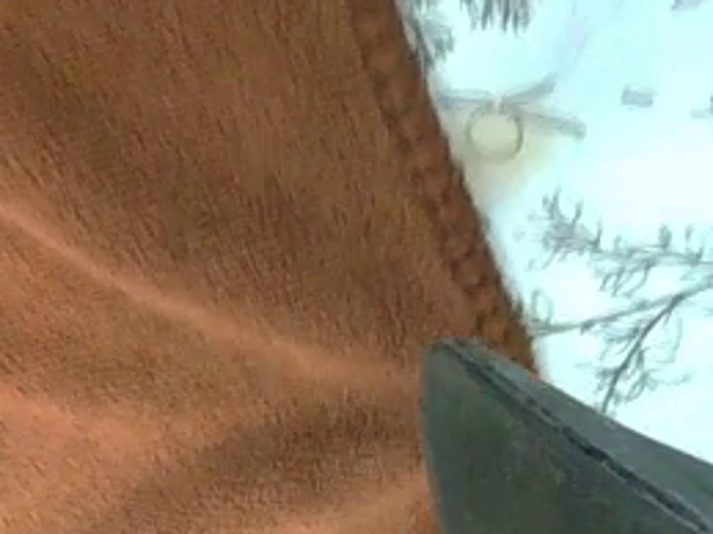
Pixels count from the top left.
what depth is point (227, 339) at
[mm] Leave out the unit.
Answer: 177
Say whether point (513, 53) sits closer to the lens than point (260, 389) does.
Answer: yep
How far off is point (216, 61) from point (392, 86) in mm? Leave out the unit.
Answer: 23
Let me know the depth of point (392, 86). [mm] Leave out the unit.
Answer: 155
distance point (642, 72) and point (513, 53)
[mm] Leave out the unit.
Answer: 15
Tell me how far into the scene point (422, 147) sits, measured from the camera. [mm] Leave out the unit.
Answer: 159
I'm checking: point (642, 72) further than 260 mm from the camera?
Answer: nope
How far does point (260, 389) sit from point (422, 147) in mm? Leave out the unit.
Answer: 47
